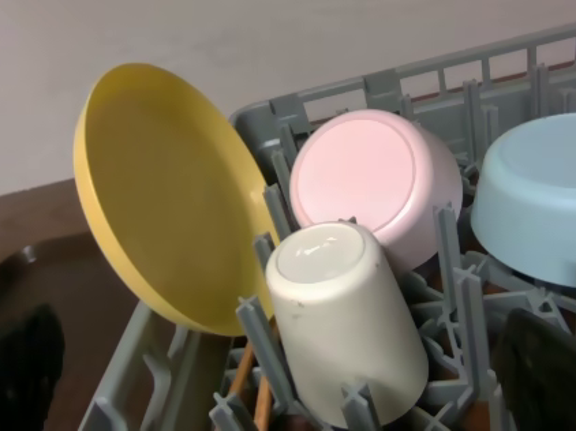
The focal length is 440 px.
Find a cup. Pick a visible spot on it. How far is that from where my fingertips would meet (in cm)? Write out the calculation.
Where the fingertips would meet: pixel (274, 346), depth ≈ 9.5 cm
Cup: pixel (341, 302), depth ≈ 19.1 cm
Forward = object depth − fingertip depth = 19.1 − 9.5 = 9.6 cm
Right of the fingertips ≈ 2.9 cm
Down from the fingertips ≈ 1.6 cm
Distance = √(forward² + right² + down²) = √(9.6² + 2.9² + 1.6²) = 10.2 cm
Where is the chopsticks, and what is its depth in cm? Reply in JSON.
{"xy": [242, 374], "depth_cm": 26.6}
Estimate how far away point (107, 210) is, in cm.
20.8
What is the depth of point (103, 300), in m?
0.40
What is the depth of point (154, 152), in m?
0.29
